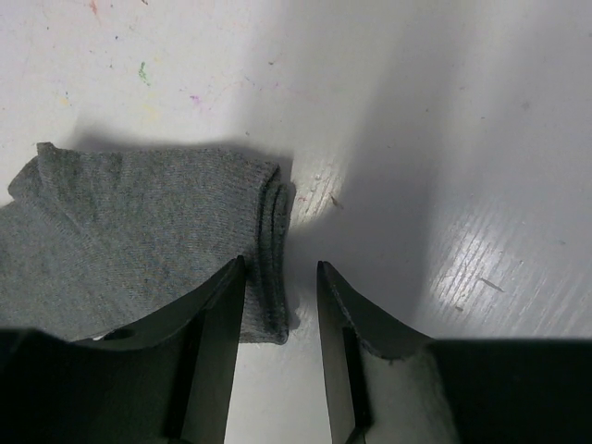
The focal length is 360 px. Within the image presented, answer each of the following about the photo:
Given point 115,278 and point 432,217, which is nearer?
point 432,217

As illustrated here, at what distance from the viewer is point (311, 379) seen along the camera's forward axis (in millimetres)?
167

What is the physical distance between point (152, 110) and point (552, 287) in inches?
7.12

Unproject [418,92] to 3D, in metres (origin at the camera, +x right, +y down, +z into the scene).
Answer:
(0.045, -0.048, 0.131)

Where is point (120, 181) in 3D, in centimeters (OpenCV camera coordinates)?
(-8.2, -2.0, 17.1)

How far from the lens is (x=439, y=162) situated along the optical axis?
0.436ft

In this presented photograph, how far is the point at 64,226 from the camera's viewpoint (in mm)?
184

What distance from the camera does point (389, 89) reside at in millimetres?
134

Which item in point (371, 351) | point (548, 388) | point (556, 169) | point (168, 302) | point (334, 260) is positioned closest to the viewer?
point (548, 388)

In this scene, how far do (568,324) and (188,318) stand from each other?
0.432 ft

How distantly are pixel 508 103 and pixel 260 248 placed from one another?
10.6 centimetres

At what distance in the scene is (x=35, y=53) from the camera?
0.609 ft

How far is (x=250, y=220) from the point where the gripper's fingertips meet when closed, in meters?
0.023

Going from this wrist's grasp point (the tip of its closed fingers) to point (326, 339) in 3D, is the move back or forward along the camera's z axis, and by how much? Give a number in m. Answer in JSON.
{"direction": "back", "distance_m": 0.044}

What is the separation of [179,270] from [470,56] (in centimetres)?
14.7

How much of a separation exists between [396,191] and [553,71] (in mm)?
63

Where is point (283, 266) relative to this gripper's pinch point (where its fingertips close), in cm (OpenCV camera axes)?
(0.1, 0.1, 1.1)

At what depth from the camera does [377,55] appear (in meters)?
0.133

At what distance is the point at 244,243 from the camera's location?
15.2 cm

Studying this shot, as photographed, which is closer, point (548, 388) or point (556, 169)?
point (548, 388)

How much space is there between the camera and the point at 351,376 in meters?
0.062

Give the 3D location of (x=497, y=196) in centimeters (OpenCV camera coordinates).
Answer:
(7.3, -1.0, 12.9)

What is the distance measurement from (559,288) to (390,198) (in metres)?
0.067

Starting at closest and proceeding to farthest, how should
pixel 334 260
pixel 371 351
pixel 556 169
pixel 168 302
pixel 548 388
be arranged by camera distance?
pixel 548 388 < pixel 371 351 < pixel 556 169 < pixel 334 260 < pixel 168 302

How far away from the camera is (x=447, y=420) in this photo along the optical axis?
3.2 centimetres

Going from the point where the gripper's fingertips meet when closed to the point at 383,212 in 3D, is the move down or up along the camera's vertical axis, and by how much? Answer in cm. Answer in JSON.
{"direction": "up", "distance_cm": 2.2}

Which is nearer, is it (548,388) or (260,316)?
(548,388)
